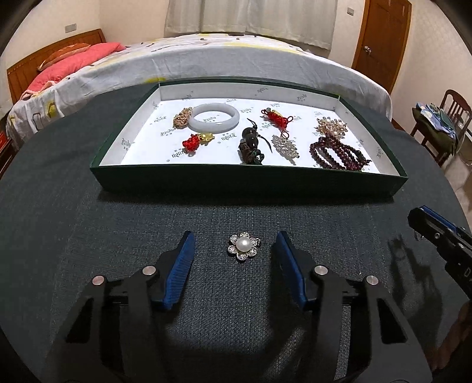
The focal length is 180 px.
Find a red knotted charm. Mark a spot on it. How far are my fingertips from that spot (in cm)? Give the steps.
Where the fingertips would meet: pixel (235, 237), depth ~ 13.1 cm
Red knotted charm: pixel (192, 144), depth ~ 18.0 cm
Ahead = object depth - fingertip depth = 18.0 - 13.1 = 4.9 cm
Right of the fingertips ~ -4.5 cm
Down from the fingertips ~ -8.3 cm
Total distance = sqrt(ahead**2 + right**2 + down**2) = sqrt(4.9**2 + (-4.5)**2 + (-8.3)**2) = 10.6 cm
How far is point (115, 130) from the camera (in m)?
0.158
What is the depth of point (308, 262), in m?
0.082
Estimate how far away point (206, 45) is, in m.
0.443
